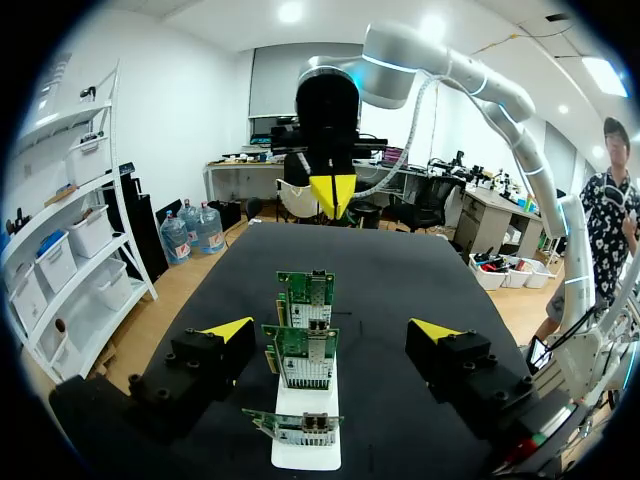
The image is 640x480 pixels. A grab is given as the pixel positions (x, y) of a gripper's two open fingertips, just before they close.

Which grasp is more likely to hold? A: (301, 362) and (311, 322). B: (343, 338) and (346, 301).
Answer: A

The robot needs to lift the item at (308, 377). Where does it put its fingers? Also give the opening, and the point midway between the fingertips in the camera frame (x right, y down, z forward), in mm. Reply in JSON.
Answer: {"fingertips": [[258, 333], [343, 343]], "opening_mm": 78, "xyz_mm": [-27, 85, 174]}

